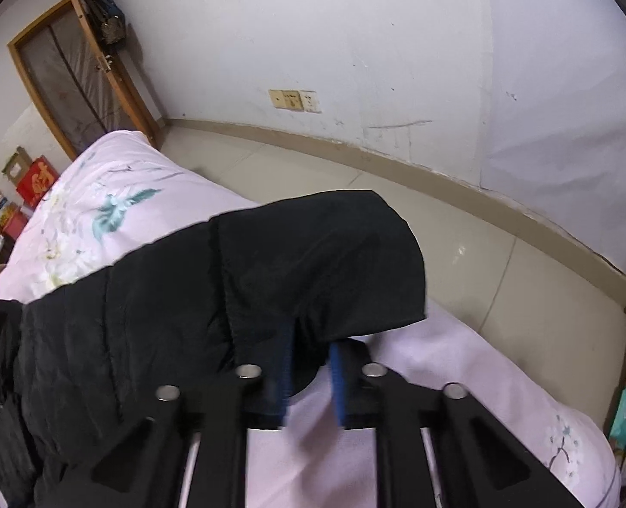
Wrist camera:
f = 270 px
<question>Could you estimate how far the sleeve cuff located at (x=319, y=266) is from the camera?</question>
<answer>12.0 cm.</answer>
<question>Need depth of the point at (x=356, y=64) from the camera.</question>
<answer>62.2 cm.</answer>
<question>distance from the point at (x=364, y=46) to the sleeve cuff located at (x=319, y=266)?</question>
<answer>73.3 cm.</answer>
